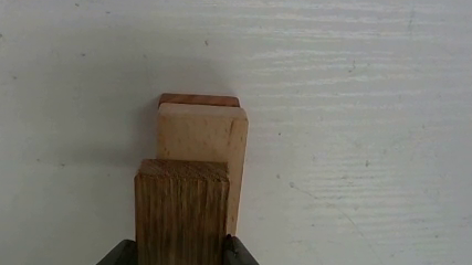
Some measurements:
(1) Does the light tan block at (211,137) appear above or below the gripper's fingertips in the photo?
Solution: above
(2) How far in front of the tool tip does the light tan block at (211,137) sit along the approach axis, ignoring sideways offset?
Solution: 2.3 cm
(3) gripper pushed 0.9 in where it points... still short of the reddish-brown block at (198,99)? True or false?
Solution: true
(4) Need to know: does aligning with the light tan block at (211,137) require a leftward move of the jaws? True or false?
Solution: false
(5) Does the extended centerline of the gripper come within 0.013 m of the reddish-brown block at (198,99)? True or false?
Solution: false
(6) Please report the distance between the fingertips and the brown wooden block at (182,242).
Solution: 0.9 cm
